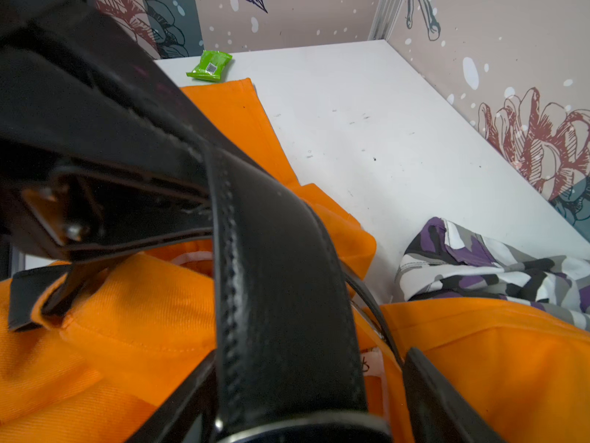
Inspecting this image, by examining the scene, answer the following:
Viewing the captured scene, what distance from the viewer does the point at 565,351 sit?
7.54 inches

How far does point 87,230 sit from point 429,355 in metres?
0.245

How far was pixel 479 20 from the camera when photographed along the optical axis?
0.456 m

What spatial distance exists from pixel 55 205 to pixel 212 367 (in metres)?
0.065

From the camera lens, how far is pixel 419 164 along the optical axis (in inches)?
16.11

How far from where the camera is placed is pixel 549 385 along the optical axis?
180mm

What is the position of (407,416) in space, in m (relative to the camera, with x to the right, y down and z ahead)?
(0.079, 0.126, 0.167)

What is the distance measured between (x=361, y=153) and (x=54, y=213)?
1.280 ft

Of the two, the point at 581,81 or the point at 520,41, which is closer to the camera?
the point at 581,81

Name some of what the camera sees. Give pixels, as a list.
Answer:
- black belt [281, 287]

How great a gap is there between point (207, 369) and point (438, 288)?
230mm

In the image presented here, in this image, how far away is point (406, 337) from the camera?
21.7cm

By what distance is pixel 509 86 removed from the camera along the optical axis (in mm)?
442

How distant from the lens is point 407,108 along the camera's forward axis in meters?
0.486

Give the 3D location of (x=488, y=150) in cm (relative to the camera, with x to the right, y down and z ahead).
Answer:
(37.7, -12.9, 45.1)

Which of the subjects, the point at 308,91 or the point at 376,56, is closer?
the point at 308,91

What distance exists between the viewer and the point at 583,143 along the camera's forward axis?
0.373m

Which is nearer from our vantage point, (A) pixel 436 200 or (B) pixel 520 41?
(A) pixel 436 200
